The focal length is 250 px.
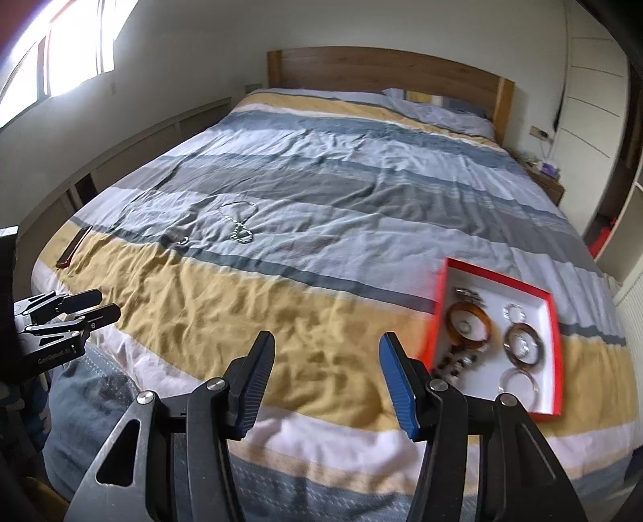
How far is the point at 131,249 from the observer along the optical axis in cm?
39.4

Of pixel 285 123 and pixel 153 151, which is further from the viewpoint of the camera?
pixel 153 151

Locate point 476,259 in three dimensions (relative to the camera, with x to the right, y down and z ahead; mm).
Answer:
(260, -24, 374)

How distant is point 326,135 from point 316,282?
74.8cm

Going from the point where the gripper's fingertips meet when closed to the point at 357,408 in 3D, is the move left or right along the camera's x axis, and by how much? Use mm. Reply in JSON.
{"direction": "right", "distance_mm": 31}

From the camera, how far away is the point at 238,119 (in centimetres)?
112.3

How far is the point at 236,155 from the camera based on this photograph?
0.711 meters

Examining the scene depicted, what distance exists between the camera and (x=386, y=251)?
393 millimetres

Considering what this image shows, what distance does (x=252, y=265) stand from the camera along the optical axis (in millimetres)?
365

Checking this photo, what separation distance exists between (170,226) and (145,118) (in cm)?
139.5

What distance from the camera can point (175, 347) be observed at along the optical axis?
263 mm

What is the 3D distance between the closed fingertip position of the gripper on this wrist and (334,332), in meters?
0.163

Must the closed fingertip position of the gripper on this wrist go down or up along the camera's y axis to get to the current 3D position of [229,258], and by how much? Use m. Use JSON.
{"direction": "up", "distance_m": 0.061}

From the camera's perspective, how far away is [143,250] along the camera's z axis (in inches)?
15.06

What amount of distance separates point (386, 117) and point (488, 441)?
1.453 metres

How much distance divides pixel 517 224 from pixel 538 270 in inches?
6.53

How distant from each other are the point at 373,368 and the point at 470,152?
41.28 inches

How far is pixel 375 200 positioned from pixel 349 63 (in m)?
1.547

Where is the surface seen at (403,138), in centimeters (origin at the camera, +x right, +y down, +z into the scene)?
(32.5, -57.4, 90.2)

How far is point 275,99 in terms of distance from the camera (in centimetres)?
124.2

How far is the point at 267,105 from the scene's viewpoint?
120.7cm

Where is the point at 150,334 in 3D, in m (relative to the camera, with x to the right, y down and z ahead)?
(-0.241, 0.083, 0.270)

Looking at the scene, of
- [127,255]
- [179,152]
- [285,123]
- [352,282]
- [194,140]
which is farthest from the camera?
[285,123]

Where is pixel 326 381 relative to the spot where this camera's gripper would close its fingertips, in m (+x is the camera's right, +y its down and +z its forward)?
(-0.002, 0.078, 0.119)

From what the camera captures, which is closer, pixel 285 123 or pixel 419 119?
pixel 285 123

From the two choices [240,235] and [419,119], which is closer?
[240,235]

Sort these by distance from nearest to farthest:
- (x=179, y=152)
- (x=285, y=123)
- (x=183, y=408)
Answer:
(x=183, y=408) < (x=179, y=152) < (x=285, y=123)
